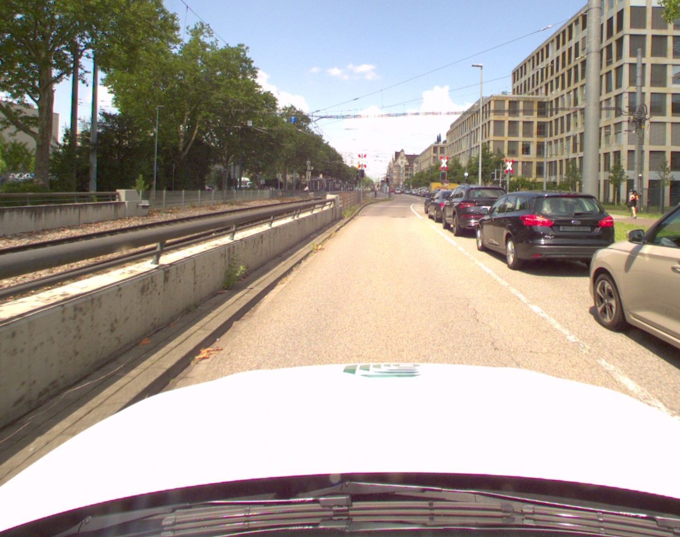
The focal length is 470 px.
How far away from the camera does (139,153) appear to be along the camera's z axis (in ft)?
128

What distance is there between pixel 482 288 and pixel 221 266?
12.2 ft

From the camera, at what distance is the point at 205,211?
92.7 feet

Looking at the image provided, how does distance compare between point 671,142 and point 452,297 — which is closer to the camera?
point 452,297

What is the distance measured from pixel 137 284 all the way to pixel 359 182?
4750cm

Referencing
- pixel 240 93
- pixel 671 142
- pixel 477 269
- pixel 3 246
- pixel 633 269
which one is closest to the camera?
pixel 633 269

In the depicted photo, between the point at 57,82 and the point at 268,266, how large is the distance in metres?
27.0

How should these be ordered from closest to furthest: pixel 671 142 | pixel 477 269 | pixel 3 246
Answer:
pixel 477 269 → pixel 3 246 → pixel 671 142

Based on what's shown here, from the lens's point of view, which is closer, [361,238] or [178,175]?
[361,238]

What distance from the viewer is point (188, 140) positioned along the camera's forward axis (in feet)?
172

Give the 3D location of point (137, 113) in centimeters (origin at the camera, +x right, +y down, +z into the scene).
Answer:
(-1812, -1375, 4211)

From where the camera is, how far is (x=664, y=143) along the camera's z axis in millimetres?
56037

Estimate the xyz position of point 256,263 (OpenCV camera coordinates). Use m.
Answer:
(-1.39, -0.12, 8.26)

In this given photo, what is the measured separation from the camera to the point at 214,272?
6.30 meters

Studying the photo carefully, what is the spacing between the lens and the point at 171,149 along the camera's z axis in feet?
165

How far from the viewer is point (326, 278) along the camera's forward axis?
7.87m

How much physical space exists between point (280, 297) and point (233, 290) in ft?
2.04

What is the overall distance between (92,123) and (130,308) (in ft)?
124

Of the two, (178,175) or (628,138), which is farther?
(628,138)

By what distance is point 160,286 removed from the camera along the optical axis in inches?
192

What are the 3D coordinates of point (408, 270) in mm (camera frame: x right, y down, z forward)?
(1245, 15, 8593)

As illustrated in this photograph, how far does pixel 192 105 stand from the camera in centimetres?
5270

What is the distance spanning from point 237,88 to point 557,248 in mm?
45232
